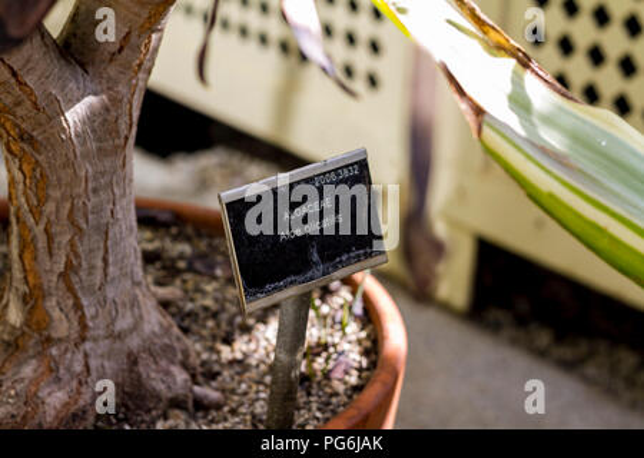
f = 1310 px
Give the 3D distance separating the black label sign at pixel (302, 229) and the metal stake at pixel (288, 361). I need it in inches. 3.3 inches
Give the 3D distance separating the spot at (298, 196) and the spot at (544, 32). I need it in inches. 16.9 inches
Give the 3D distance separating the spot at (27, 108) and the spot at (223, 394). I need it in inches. 9.1 inches
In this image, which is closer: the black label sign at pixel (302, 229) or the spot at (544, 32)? the black label sign at pixel (302, 229)
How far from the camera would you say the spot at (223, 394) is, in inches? 31.6 inches
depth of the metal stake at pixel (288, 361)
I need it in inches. 28.9 inches
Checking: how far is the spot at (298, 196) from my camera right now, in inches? 27.0 inches
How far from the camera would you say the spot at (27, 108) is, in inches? 26.1 inches
